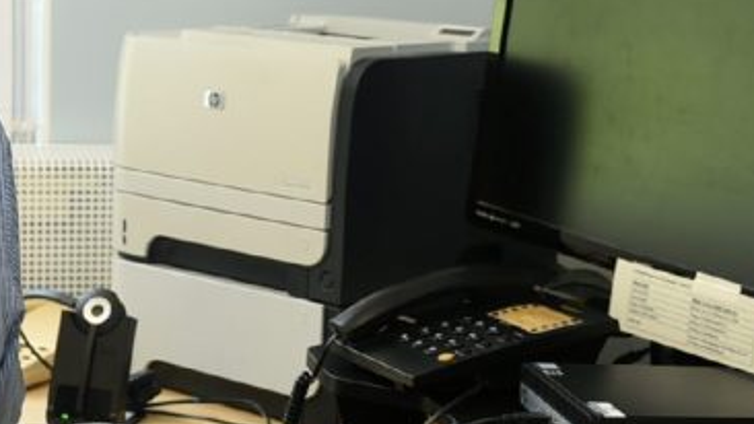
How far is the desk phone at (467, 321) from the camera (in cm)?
164.9
